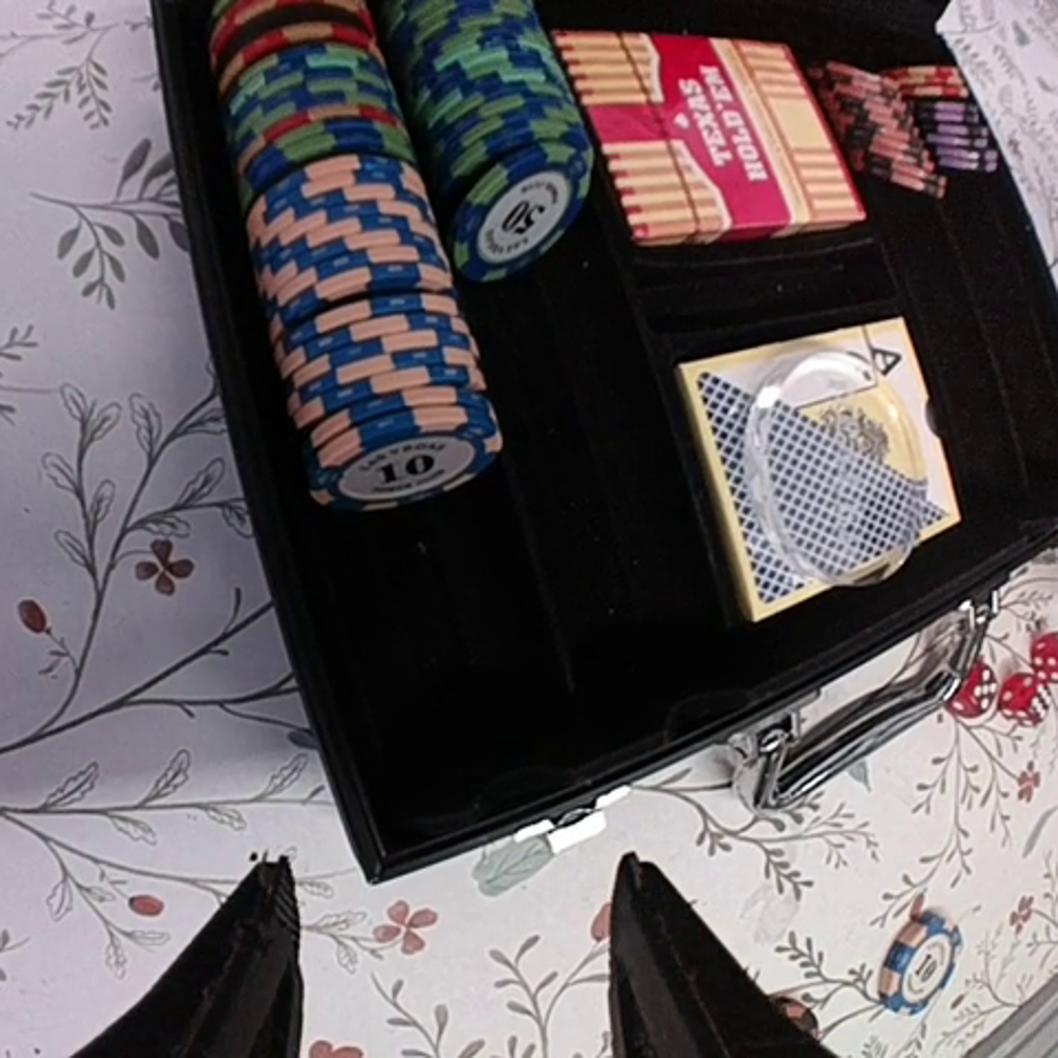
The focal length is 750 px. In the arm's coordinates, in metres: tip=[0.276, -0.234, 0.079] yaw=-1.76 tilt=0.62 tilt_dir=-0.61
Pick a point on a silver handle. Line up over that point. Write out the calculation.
Silver handle: pixel (854, 728)
Spot straight below the gripper: (393, 816)
Offset right in the image ≈ 0.145 m
Offset up in the image ≈ 0.000 m
Image right, in the arm's axes = (cos(yaw), sin(yaw)) = (cos(-1.76), sin(-1.76)) = (-0.188, -0.982)
Image up, in the arm's axes = (-sin(yaw), cos(yaw)) = (0.982, -0.188)
Move = offset right × image right + offset up × image up = 0.145 × (-0.188, -0.982) + 0.000 × (0.982, -0.188) = (-0.027, -0.142) m
Target = tip + move = (0.276, -0.234) + (-0.027, -0.142) = (0.249, -0.376) m
Distance to move = √((-0.027)² + (-0.142)²) = 0.145 m
Lined up before the move (within 0.02 m)? 0.145 ≥ 0.02, so no
